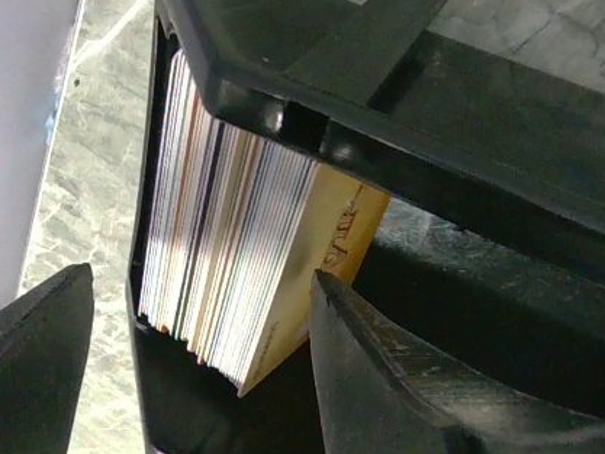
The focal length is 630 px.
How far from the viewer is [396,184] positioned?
0.09 meters

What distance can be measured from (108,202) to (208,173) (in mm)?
115

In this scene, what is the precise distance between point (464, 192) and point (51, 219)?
0.21 m

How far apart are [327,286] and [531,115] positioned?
0.05 m

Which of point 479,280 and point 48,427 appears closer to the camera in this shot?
point 48,427

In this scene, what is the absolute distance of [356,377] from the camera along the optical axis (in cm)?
9.9

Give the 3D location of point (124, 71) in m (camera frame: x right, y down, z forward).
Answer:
(-0.059, -0.052, 0.201)

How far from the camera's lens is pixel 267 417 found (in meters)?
0.18

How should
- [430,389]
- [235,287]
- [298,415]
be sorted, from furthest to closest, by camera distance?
[298,415] > [235,287] > [430,389]

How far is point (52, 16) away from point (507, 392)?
0.731 ft

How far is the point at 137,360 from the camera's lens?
0.18 m

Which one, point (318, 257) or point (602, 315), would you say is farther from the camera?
point (602, 315)

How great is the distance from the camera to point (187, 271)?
157 millimetres

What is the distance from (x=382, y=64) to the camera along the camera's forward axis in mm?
108

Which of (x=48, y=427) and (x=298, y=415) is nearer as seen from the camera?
(x=48, y=427)

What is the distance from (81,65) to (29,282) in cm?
12.9

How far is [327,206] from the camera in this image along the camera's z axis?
0.14m

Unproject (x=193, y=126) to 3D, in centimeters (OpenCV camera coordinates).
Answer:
(-2.3, -2.1, 13.2)

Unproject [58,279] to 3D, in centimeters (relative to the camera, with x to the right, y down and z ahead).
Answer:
(-5.0, 1.1, 12.5)

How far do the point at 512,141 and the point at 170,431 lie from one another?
11.5 cm

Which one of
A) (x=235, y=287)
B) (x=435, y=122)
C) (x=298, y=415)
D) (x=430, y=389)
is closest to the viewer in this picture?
(x=430, y=389)

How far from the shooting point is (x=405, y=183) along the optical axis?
92mm

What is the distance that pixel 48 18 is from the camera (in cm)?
23.4
